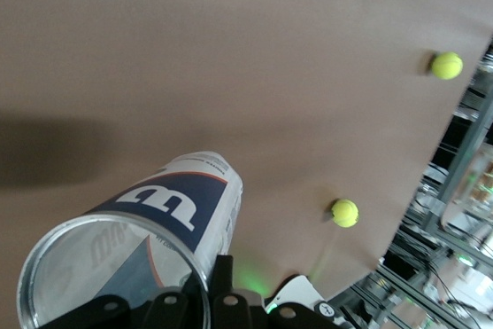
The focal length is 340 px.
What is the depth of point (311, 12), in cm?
52.0
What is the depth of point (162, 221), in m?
0.135
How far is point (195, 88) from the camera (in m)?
0.444
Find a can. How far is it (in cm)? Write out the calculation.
Pixel: (162, 231)
Opposite edges: (53, 229), (214, 260)
Apparent size = √((214 - 53)² + (260 - 229)²) = 164 px
Real size ≈ 6.8 cm
Depth = focal length × real size / apparent size = 340 × 6.8 / 164 = 14.1 cm
